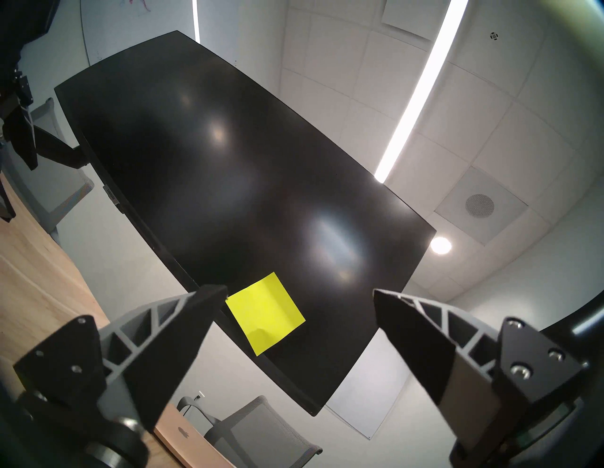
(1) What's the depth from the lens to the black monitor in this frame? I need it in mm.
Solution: Roughly 350 millimetres
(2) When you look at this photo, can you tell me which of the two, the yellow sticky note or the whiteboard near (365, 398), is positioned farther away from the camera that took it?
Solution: The whiteboard
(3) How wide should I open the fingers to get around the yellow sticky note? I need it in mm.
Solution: Roughly 73 millimetres
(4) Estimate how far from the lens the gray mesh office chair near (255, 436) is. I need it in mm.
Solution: Roughly 923 millimetres
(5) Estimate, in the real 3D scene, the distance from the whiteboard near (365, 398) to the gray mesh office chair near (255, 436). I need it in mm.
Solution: Roughly 1586 millimetres
